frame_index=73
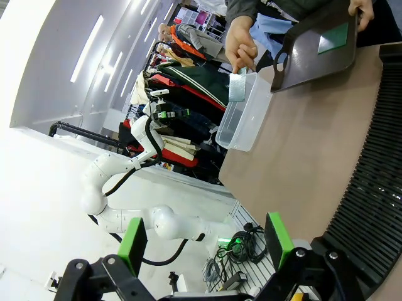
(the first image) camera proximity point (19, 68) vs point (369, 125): point (369, 125)
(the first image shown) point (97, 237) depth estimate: 2.02 m
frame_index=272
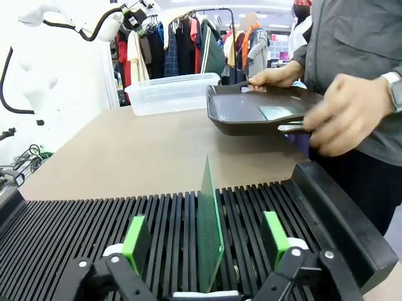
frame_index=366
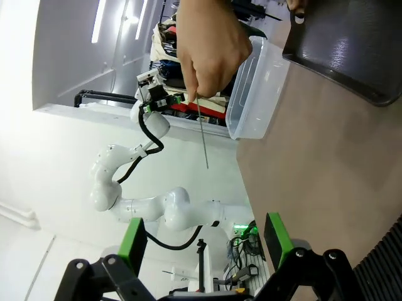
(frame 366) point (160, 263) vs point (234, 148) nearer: point (234, 148)
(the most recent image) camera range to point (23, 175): 2.12 m
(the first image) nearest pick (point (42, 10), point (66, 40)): point (42, 10)
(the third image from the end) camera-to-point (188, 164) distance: 2.24 m
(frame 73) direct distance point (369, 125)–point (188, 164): 1.91 m
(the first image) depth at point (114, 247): 2.08 m
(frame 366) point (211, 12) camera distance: 0.23 m
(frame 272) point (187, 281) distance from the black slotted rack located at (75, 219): 0.17 m
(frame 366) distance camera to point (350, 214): 0.29 m
